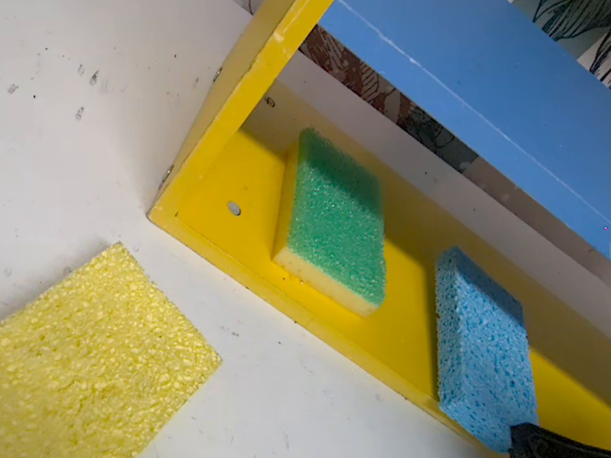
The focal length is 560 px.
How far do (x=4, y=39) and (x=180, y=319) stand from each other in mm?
196

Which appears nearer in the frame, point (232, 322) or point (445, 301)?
point (232, 322)

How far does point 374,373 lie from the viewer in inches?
14.11

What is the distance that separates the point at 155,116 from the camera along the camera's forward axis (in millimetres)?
367

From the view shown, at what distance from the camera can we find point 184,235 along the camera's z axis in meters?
0.312

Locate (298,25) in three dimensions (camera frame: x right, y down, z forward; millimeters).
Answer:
(-6, -77, 247)

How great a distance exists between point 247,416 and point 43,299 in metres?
0.117

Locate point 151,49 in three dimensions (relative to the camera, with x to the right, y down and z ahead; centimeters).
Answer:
(-11.3, -12.1, 40.8)

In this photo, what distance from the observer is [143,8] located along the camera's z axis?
432 millimetres

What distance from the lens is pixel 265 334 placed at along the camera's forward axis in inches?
12.59

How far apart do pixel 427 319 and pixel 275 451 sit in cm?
17.4

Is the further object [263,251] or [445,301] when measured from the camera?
[445,301]

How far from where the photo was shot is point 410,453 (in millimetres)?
343

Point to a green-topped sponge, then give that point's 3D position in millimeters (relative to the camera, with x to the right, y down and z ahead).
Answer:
[333,223], at (14, -2, 369)

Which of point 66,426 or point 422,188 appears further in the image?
point 422,188

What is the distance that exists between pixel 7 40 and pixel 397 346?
0.973 ft

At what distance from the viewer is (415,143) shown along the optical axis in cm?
60.9

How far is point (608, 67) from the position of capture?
624 mm
